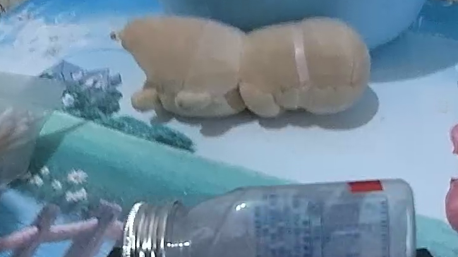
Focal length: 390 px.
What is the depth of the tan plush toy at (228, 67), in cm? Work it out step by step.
True size ≈ 10.6 cm
Endpoints: (140, 66), (370, 69)
Size in the image = √((370 - 140)² + (69 - 66)²) = 230 px
Depth = focal length · true size / size in the image = 390 · 10.6 / 230 = 18.0 cm
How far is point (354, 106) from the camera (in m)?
0.203
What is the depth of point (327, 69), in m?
0.162
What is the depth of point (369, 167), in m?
0.173
